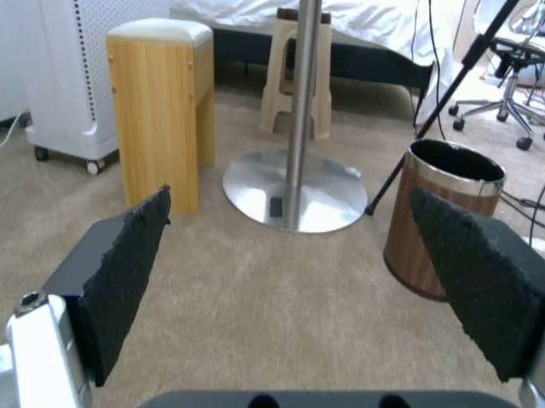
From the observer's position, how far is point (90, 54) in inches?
38.20

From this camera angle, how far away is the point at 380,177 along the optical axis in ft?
4.27

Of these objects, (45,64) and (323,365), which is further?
(45,64)

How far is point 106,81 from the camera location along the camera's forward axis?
1051 millimetres

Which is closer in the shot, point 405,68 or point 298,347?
point 298,347

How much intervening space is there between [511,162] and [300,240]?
4.620 ft

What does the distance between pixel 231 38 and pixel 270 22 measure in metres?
0.31

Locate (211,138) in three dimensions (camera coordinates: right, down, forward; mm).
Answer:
(-252, -204, 1200)

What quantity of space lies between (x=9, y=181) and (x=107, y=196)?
0.37m

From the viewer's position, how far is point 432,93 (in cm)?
177.2

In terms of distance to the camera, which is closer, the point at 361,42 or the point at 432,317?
the point at 432,317

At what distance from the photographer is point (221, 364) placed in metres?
0.59

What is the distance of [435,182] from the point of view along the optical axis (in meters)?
0.70

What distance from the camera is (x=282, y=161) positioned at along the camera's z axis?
1.30 m

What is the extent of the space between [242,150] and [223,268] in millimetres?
676

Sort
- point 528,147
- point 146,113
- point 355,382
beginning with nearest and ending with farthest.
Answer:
point 355,382 < point 146,113 < point 528,147

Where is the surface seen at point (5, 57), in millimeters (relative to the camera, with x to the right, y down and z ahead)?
(-1174, -483, 1248)

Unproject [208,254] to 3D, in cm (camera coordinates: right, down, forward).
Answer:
(-18.0, 10.7, 83.1)

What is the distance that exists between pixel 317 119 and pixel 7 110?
4.795 feet

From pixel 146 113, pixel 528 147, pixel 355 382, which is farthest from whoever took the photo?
pixel 528 147

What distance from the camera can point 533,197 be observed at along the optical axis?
1.29 m

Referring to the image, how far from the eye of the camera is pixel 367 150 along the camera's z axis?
151.1 cm

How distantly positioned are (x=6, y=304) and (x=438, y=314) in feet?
3.36
